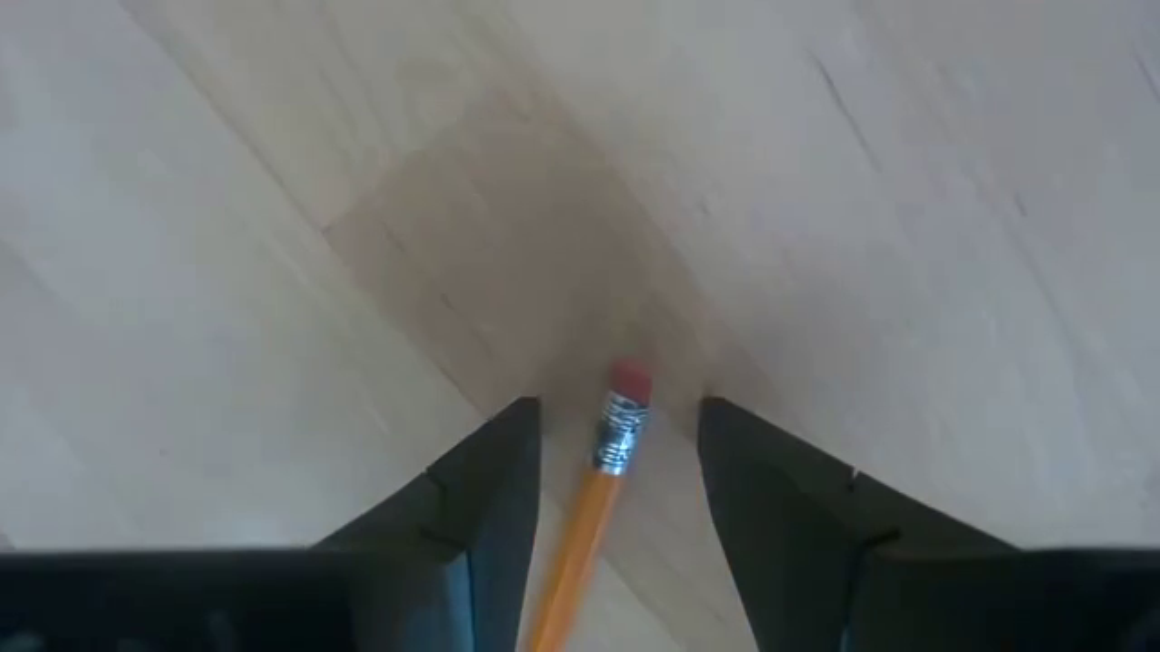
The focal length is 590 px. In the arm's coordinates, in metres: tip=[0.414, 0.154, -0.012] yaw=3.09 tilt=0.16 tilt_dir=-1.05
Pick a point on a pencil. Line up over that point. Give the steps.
Pencil: at (595, 517)
Where the gripper would land: (635, 423)
Error right in the image ≈ -0.007 m
Error up in the image ≈ -0.020 m
Image right, in the arm's axes = (cos(yaw), sin(yaw)) = (cos(3.09), sin(3.09)) = (-0.999, 0.052)
Image up, in the arm's axes = (-sin(yaw), cos(yaw)) = (-0.052, -0.999)
Move = error right × image right + error up × image up = -0.007 × (-0.999, 0.052) + (-0.020) × (-0.052, -0.999) = (0.008, 0.020) m
New position = tip + move = (0.414, 0.154) + (0.008, 0.020) = (0.422, 0.174) m
Distance to move = √(0.008² + 0.020²) = 0.022 m
Lined up already (within 0.02 m)? 0.022 ≥ 0.02, so no
